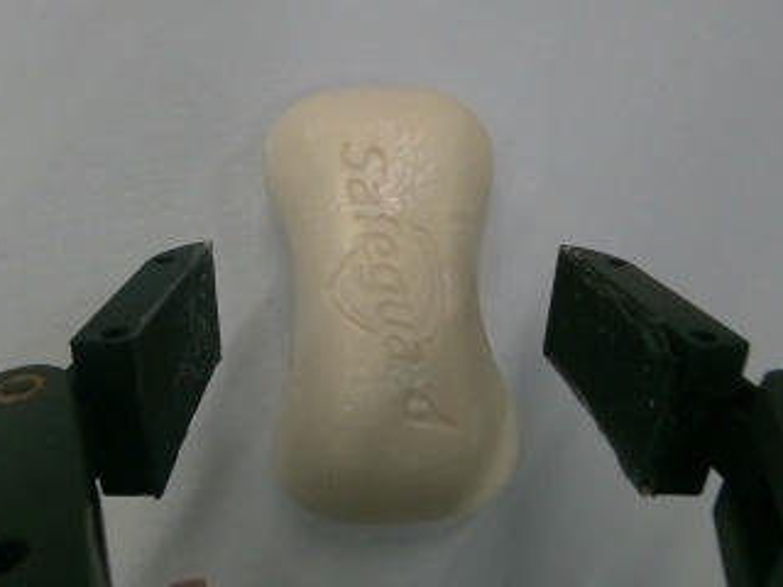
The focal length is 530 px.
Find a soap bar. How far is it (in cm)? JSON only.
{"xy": [395, 434], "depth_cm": 9.9}
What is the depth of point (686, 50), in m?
0.147
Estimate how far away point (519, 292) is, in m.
0.135
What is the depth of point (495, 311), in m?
0.134
